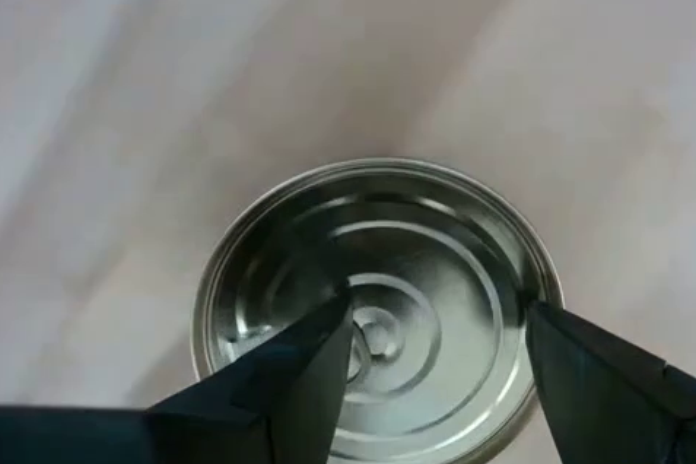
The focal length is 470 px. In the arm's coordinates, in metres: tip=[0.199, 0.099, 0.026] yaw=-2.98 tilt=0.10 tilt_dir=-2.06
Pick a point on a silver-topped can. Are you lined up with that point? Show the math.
Silver-topped can: at (377, 317)
Going straight down, the gripper lands at: (429, 302)
Error right in the picture ≈ -0.014 m
Error up in the picture ≈ -0.004 m
Picture right, in the arm's axes = (cos(yaw), sin(yaw)) = (cos(-2.98), sin(-2.98)) = (-0.987, -0.161)
Picture up, in the arm's axes = (-sin(yaw), cos(yaw)) = (0.161, -0.987)
Move = error right × picture right + error up × picture up = -0.014 × (-0.987, -0.161) + (-0.004) × (0.161, -0.987) = (0.013, 0.006) m
Goal = tip + move = (0.199, 0.099) + (0.013, 0.006) = (0.212, 0.105) m
Distance to move = √(0.013² + 0.006²) = 0.014 m
Lined up (within 0.02 m)? 0.014 < 0.02, so yes
